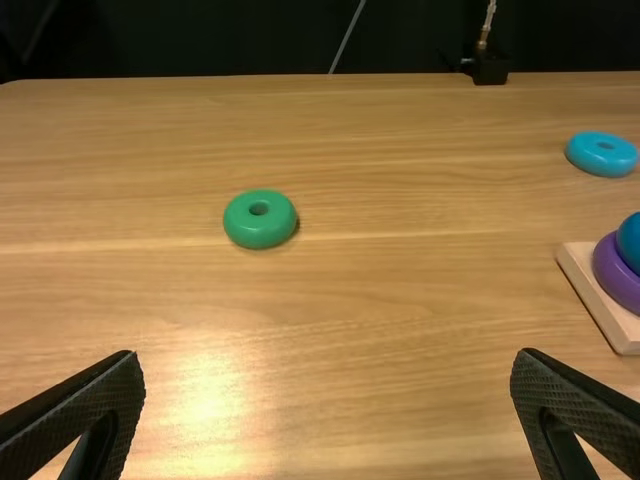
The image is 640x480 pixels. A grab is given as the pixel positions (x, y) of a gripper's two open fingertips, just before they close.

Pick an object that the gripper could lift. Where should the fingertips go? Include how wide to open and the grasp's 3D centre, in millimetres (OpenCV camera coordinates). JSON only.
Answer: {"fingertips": [[211, 230], [309, 218]], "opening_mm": 79, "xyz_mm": [-50, -11, 317]}

